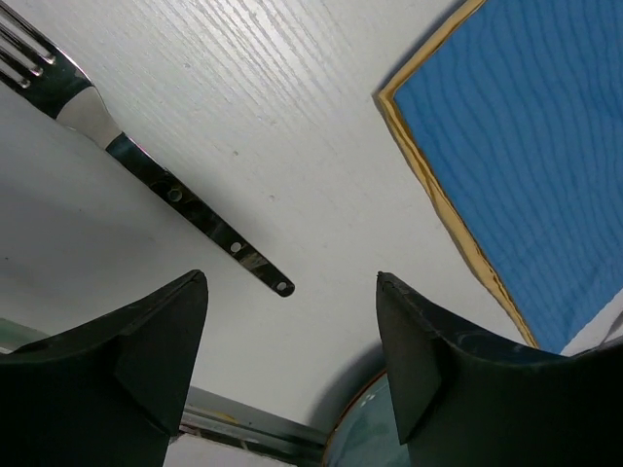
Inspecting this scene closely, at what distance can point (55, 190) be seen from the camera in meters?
0.170

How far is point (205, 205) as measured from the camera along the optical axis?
19.7 cm

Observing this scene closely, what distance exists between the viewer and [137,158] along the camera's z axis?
17.7 cm

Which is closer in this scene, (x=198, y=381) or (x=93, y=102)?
(x=93, y=102)

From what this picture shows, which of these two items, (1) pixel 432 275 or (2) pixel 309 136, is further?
(1) pixel 432 275

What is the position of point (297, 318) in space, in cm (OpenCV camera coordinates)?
(-0.5, 5.8, 27.4)

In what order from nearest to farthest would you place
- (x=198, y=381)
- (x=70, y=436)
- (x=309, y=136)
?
(x=70, y=436), (x=309, y=136), (x=198, y=381)

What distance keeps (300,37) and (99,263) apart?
0.152 meters

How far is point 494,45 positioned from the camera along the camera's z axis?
0.761 feet

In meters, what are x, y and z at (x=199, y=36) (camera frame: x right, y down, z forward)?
(-0.046, -0.088, 0.167)

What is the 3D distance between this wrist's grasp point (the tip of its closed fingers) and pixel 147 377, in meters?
0.067

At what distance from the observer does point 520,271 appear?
368 mm

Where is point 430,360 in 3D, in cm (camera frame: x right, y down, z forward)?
(2.8, 2.7, 8.3)

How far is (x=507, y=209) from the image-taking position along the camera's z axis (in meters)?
0.315

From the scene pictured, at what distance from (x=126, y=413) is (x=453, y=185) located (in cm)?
24.8

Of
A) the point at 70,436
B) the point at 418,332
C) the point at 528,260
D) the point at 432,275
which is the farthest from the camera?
the point at 528,260

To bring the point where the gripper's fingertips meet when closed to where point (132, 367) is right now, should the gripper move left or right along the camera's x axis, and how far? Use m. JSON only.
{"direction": "left", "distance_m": 0.034}

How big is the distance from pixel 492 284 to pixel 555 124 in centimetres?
15.0

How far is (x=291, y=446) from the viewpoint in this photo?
35.0 centimetres

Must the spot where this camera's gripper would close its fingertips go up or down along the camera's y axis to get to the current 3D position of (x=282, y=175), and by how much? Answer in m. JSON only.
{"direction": "up", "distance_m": 0.052}

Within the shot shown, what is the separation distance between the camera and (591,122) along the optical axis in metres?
0.309

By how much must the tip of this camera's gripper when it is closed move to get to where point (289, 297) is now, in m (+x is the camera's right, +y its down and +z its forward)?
(-0.005, 0.024, 0.112)

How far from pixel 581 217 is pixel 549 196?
0.073 metres

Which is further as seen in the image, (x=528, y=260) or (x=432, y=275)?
(x=528, y=260)

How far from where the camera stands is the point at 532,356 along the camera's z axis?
68mm

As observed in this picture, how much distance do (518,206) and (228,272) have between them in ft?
0.813

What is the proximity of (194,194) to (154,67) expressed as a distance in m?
0.061
